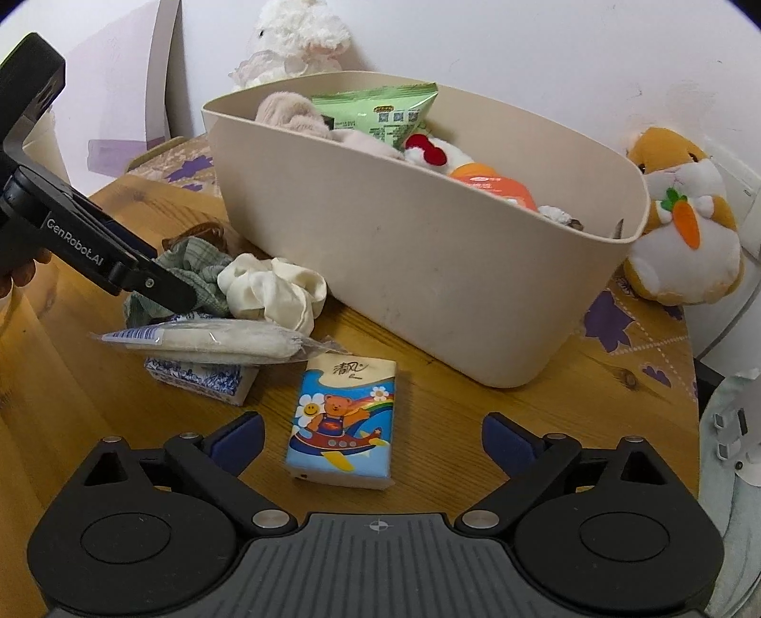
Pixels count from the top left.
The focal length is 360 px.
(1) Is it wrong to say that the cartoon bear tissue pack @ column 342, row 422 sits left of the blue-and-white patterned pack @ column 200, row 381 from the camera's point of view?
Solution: Yes.
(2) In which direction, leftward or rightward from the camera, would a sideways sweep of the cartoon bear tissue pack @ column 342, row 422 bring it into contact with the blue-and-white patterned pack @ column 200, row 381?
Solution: Leftward.
